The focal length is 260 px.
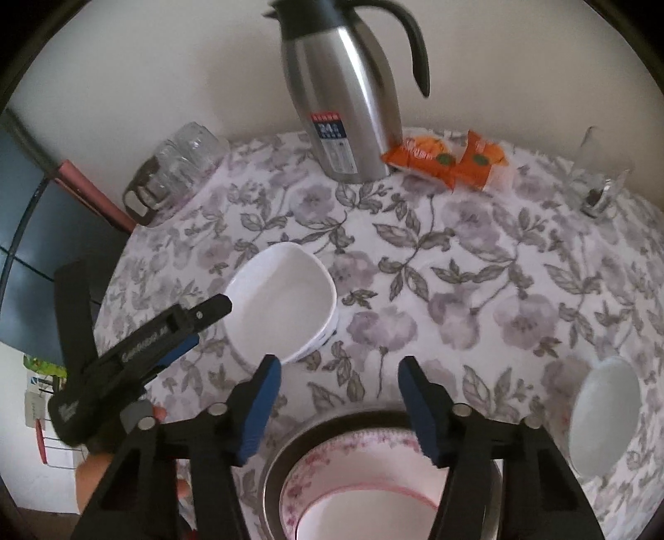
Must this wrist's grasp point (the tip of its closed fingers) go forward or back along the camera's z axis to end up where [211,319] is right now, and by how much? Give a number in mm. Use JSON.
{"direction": "forward", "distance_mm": 48}

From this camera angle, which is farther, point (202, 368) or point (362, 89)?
point (202, 368)

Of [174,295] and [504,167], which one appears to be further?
[174,295]

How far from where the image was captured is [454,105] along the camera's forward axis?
0.980 ft

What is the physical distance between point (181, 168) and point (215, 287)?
275mm

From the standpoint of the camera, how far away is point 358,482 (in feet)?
0.61

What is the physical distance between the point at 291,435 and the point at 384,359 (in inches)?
4.43

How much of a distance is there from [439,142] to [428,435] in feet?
1.07

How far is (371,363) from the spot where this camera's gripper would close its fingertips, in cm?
11.6

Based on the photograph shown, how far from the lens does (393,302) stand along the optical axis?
0.26m

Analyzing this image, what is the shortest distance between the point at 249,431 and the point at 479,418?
0.08 metres

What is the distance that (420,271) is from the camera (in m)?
0.26

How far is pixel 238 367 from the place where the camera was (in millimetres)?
275

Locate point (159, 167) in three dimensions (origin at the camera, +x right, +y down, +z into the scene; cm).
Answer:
(-37.3, -26.3, 39.0)

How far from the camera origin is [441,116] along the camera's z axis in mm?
327

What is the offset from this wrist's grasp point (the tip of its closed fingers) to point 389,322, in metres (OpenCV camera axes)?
(0.051, -0.007, 0.119)

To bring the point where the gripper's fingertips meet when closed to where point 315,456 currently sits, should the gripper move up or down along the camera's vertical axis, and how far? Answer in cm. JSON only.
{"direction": "down", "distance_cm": 10.5}

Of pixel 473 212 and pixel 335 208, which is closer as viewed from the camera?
pixel 473 212

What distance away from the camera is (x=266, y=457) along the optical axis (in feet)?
0.74

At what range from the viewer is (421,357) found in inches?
8.96

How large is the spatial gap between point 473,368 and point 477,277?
0.09 metres

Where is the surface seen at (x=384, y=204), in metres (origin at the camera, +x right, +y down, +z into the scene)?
(0.060, -0.111, 0.302)

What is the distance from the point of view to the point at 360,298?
26.6 centimetres

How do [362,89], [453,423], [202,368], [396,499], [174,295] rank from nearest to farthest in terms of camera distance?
[453,423], [396,499], [362,89], [202,368], [174,295]

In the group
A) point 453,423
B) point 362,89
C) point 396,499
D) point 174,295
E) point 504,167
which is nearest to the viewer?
point 453,423

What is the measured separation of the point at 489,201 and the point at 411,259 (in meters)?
0.14

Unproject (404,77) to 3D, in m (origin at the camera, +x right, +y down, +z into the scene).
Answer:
(0.105, -0.337, 0.283)
